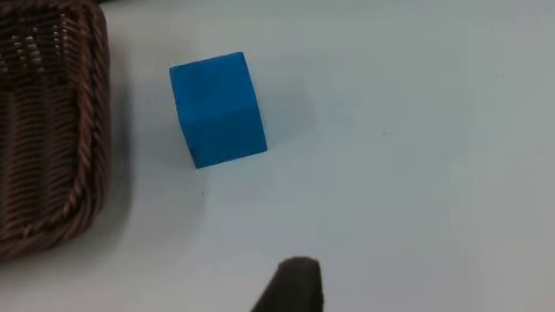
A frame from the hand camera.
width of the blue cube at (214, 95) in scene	4.7 cm
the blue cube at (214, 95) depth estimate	44.8 cm
